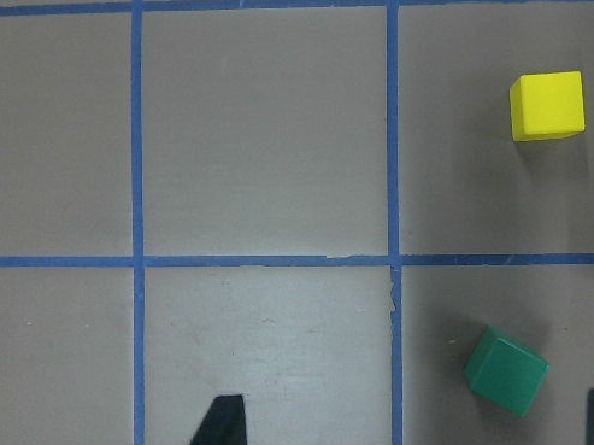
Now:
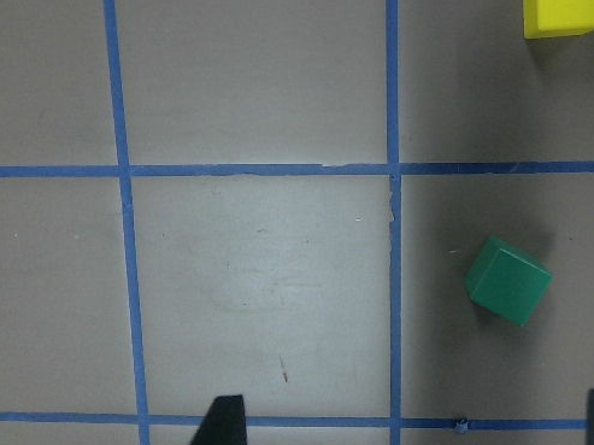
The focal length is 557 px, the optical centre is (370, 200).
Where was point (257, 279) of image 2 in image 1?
[261, 368]
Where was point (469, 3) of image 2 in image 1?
[462, 110]
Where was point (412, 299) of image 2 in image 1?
[413, 390]
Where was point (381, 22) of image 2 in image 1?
[382, 126]
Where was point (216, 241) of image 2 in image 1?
[222, 330]
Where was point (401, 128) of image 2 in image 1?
[402, 222]
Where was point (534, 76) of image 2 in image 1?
[523, 175]
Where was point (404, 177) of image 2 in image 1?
[404, 268]
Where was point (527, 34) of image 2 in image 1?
[515, 137]
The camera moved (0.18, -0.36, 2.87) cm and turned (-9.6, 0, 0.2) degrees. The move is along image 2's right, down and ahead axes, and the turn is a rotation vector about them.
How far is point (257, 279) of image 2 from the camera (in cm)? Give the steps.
Match in image 1: (261, 368)
Lens distortion: small
Corrected for the turn = (261, 368) rotated by (9.6, 0, -0.2) degrees = (265, 271)
Shift in x = 265 - 257 = 8 px, too small to triangulate
Estimated depth ≈ 50.7 cm
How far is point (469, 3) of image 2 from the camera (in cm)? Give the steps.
Match in image 1: (462, 110)
Lens distortion: small
Corrected for the turn = (462, 110) rotated by (9.6, 0, -0.2) degrees = (465, 10)
Shift in y = 10 - 3 = 7 px, too small to triangulate
Estimated depth ≈ 46.1 cm
